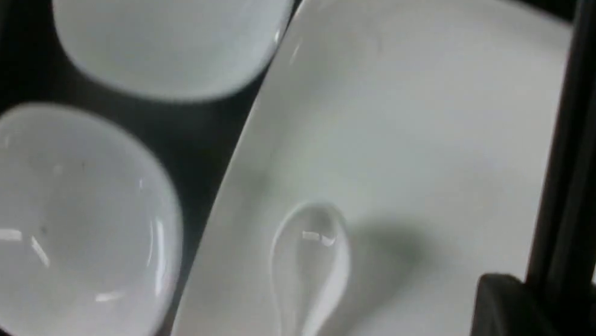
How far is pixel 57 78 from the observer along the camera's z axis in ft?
1.05

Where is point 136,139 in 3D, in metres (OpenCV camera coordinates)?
(-0.089, -0.016, 0.309)

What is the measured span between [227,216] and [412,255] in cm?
10.0

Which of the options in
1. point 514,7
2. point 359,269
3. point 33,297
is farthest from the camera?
point 33,297

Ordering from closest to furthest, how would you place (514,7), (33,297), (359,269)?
(514,7), (359,269), (33,297)

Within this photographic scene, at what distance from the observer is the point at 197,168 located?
0.30m

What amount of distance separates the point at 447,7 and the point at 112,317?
0.803 ft

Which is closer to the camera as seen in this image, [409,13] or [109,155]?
[409,13]

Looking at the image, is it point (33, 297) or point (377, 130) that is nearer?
point (377, 130)

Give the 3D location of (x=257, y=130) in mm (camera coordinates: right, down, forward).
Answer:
(-20, -19, 281)

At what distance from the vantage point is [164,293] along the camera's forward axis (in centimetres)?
31.1

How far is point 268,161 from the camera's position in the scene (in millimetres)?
286

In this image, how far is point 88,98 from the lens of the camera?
31.5 centimetres

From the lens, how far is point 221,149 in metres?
0.29

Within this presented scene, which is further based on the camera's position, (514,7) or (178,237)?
(178,237)

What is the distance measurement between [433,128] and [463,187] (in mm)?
32

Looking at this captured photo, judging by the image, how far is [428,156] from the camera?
0.856ft

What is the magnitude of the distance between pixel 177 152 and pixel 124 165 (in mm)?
32

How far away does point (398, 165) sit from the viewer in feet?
0.87

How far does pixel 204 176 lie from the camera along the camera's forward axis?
0.30 m

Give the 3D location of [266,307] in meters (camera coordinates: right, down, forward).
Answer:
(-0.017, 0.076, 0.297)

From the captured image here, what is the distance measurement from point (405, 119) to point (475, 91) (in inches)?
1.37
